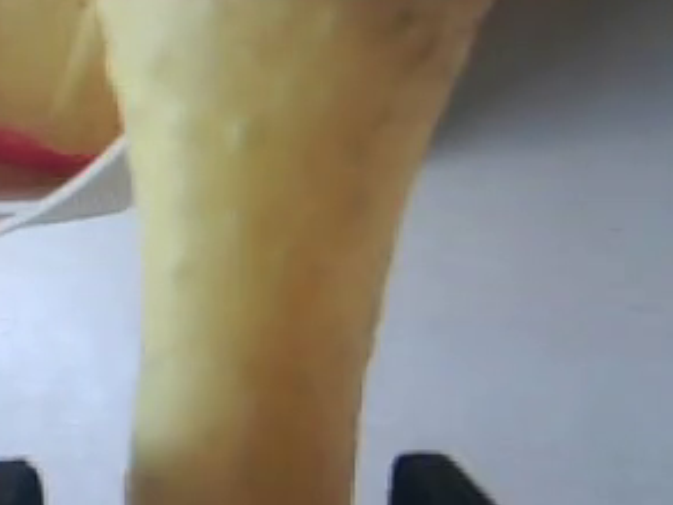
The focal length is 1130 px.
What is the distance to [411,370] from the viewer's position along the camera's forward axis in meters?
0.289

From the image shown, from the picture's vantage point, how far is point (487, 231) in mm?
280

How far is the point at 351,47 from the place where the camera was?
103mm

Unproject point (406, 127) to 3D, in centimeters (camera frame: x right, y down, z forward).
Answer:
(0.7, -1.2, 10.9)

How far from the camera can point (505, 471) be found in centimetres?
28.1

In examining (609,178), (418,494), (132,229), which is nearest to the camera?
(418,494)

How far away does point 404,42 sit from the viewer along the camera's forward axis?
0.343 ft

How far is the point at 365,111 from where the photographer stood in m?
0.106

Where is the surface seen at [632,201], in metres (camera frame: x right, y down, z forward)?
(0.066, -0.012, 0.266)

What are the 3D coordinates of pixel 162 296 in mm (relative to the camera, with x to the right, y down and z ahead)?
(-17, 4, 113)

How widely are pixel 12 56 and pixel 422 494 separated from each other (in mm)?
190

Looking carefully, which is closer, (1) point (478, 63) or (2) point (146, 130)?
(2) point (146, 130)

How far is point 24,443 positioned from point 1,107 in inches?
4.66

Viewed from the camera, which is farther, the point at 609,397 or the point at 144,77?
the point at 609,397

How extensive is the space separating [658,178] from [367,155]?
0.558 feet

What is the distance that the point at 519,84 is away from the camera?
0.900 feet

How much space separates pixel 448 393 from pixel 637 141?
0.245 ft

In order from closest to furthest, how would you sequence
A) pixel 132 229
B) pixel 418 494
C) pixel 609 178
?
pixel 418 494 < pixel 609 178 < pixel 132 229

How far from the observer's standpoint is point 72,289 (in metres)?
0.331

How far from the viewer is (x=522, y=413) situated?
0.279m

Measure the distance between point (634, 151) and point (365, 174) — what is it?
0.170 meters

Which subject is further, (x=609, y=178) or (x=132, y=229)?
(x=132, y=229)
